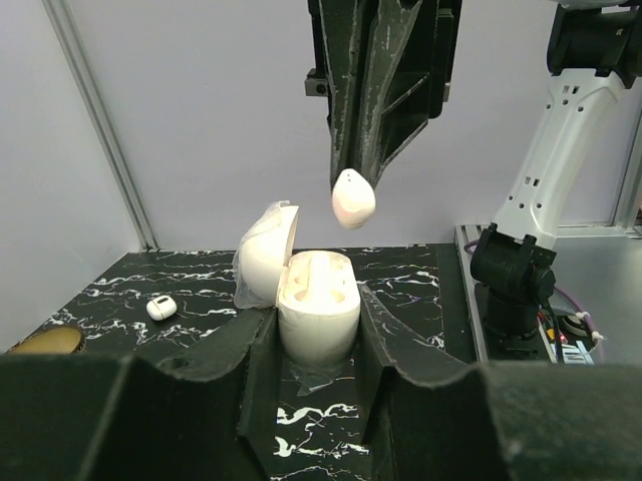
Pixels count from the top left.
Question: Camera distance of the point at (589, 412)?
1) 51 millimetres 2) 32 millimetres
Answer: 2) 32 millimetres

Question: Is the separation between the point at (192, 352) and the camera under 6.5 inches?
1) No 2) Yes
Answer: 2) Yes

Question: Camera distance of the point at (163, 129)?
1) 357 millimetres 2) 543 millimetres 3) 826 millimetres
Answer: 3) 826 millimetres

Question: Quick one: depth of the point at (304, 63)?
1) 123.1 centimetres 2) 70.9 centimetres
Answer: 2) 70.9 centimetres

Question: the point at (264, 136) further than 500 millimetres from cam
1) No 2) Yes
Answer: 2) Yes

